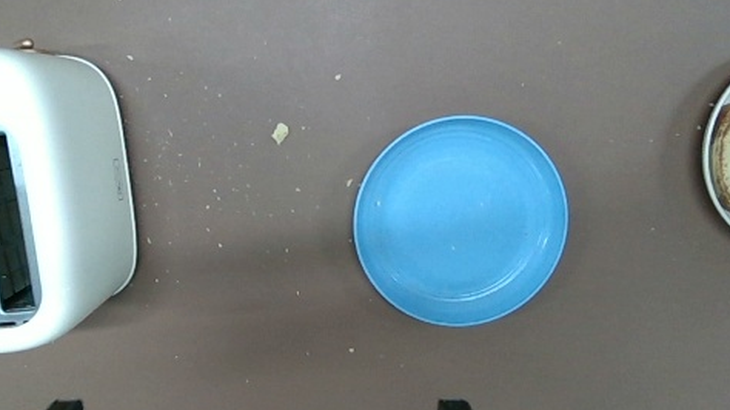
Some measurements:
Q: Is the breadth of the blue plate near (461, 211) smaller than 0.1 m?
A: No.
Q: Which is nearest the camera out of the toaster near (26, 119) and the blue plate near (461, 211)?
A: The toaster.
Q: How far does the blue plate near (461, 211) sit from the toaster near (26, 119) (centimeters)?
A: 38.2 cm.
